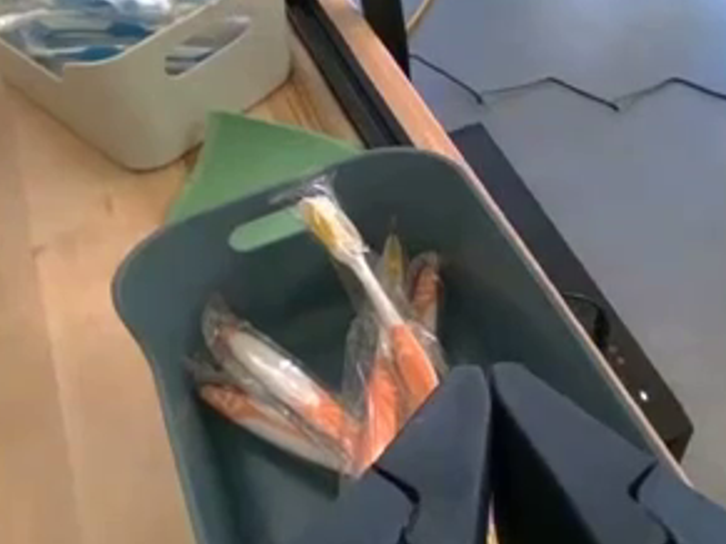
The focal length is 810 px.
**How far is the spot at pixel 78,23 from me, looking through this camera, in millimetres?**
474 millimeters

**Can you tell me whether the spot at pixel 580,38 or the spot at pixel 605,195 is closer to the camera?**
The spot at pixel 605,195

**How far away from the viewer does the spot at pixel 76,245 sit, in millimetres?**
433 millimeters

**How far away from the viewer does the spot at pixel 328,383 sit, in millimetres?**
347 millimeters

